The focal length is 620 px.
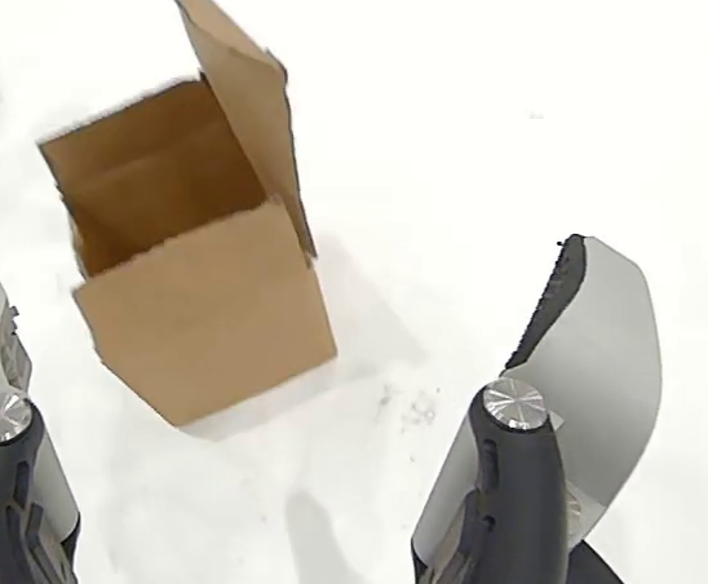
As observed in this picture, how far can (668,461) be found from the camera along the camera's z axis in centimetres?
24.6

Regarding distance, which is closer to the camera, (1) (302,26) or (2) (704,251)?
(2) (704,251)

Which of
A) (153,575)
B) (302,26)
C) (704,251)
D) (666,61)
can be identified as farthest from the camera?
(302,26)

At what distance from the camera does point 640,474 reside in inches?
9.68

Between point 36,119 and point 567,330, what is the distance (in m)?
0.398

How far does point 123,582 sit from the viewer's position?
0.244m

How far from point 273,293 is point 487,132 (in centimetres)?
16.7

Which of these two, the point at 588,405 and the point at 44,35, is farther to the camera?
the point at 44,35

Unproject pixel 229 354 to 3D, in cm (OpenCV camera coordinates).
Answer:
(-5.3, 2.6, 24.0)

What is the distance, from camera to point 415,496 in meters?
0.249

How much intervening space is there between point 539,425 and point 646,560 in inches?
7.21

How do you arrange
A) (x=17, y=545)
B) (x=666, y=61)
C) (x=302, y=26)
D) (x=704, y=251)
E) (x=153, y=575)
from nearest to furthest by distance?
1. (x=17, y=545)
2. (x=153, y=575)
3. (x=704, y=251)
4. (x=666, y=61)
5. (x=302, y=26)

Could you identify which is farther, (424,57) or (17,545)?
(424,57)

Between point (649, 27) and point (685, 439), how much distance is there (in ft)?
0.743

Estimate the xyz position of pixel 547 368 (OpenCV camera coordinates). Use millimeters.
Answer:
(25, 11, 89)

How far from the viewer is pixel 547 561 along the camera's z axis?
2.82 inches

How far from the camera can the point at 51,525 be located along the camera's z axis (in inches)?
3.24

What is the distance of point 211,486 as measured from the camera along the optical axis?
0.849ft

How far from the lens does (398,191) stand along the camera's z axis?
0.318 m

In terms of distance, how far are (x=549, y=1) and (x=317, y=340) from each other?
0.841ft

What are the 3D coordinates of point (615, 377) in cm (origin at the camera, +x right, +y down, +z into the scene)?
(3.3, 1.2, 8.7)

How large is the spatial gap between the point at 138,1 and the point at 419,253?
0.980 feet

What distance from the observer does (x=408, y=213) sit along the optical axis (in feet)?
1.022
